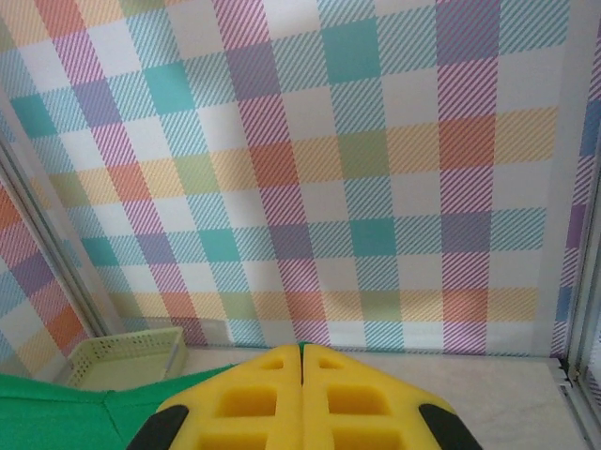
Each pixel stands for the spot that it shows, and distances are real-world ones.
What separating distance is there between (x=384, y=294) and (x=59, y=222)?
2.701ft

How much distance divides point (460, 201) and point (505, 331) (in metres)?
0.32

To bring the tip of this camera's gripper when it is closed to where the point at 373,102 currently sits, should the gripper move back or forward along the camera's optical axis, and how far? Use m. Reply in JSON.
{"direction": "forward", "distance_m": 0.538}

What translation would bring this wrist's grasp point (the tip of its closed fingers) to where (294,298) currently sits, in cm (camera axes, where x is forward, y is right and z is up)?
(77.9, -0.6, -13.6)

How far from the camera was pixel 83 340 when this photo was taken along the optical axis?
965mm

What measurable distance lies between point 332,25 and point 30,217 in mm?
835

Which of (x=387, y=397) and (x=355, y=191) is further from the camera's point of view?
(x=355, y=191)

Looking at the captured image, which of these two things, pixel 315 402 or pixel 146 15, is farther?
pixel 146 15

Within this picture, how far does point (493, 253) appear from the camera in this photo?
0.71m

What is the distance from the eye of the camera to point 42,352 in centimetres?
92.5

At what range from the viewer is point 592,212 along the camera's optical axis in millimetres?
618

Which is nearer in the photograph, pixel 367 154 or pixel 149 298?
pixel 367 154

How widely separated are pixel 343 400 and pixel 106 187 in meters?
0.90

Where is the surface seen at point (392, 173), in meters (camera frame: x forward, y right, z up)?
(0.682, 0.177, 0.097)

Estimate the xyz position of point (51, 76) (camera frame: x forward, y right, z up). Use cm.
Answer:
(75.0, -50.3, 30.8)

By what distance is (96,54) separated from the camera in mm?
706

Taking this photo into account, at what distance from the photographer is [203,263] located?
0.89 metres

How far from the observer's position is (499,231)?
2.248 feet

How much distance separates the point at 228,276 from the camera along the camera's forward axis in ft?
2.91

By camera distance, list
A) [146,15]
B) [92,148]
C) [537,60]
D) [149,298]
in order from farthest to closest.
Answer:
[149,298], [92,148], [146,15], [537,60]

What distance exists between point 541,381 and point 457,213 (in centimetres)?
37.9

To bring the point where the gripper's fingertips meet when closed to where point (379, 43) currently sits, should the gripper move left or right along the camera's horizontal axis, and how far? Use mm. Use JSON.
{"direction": "right", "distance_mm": 133}

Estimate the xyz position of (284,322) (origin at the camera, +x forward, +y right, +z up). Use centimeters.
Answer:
(91.6, -3.0, -24.0)

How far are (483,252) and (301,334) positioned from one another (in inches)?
18.09

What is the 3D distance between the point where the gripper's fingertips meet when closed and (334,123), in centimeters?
61.4

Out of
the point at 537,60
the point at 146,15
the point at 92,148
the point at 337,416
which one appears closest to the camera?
the point at 337,416

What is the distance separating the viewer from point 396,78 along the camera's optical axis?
0.60 metres
